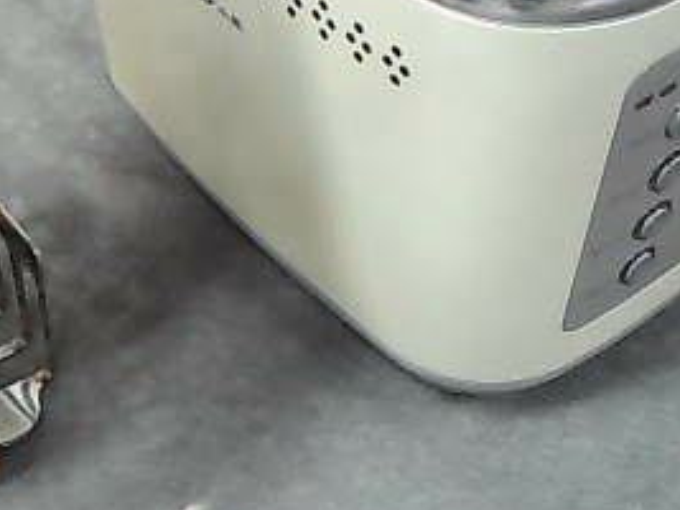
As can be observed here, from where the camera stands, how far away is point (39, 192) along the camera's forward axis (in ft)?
1.55

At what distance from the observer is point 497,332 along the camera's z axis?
1.194 ft

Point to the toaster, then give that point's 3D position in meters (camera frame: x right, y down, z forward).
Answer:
[462,34], at (0.028, -0.052, 0.282)

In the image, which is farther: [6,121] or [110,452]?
[6,121]

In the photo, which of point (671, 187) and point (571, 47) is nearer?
point (571, 47)

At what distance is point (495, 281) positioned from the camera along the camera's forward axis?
0.34 m

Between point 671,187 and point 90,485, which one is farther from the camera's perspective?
point 90,485

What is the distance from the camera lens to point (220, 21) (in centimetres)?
36.2

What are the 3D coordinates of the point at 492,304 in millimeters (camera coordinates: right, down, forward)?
(45, 15, 352)

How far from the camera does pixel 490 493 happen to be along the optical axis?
0.39 metres

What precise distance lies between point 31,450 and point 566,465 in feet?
0.60

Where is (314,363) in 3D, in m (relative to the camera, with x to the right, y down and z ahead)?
(-0.009, 0.039, 0.419)

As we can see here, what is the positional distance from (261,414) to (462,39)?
172 mm

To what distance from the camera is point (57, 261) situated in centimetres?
44.8

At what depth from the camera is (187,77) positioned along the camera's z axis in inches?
16.08

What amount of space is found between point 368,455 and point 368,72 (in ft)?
0.47

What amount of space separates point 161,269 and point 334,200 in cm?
10.8

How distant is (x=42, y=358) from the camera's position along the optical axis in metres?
0.41
